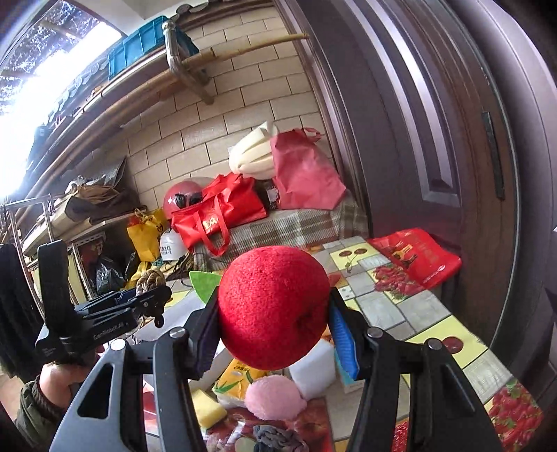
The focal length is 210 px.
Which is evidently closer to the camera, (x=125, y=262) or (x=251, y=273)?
(x=251, y=273)

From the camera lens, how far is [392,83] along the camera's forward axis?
1.763 ft

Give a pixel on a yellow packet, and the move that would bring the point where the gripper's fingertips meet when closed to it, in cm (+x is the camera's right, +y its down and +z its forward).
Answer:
(240,379), offset (-4.6, 14.5, 9.4)

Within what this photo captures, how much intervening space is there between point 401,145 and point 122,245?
1510 mm

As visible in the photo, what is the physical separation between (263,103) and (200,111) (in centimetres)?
36.0

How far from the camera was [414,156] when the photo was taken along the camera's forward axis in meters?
0.601

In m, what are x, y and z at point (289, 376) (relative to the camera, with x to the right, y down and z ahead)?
(0.019, 0.202, 0.259)

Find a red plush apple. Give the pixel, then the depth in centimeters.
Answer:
(273, 306), 8.9 centimeters

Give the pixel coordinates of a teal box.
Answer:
(343,376)

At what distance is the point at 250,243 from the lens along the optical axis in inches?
33.36

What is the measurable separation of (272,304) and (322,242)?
719 millimetres

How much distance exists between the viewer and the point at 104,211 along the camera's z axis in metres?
0.812

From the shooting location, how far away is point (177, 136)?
41.76 inches

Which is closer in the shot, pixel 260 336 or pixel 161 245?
pixel 260 336

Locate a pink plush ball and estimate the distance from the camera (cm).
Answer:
(275, 398), 18.2 cm

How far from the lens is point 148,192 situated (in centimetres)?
114.0

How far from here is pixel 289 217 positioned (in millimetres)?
806

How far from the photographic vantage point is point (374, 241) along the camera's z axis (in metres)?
0.756

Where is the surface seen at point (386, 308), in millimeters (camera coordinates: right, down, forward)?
(193, 128, 326)

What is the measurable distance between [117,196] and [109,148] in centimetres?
46.8

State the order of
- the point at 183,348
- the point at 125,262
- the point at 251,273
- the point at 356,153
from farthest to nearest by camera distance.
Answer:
the point at 125,262
the point at 356,153
the point at 251,273
the point at 183,348
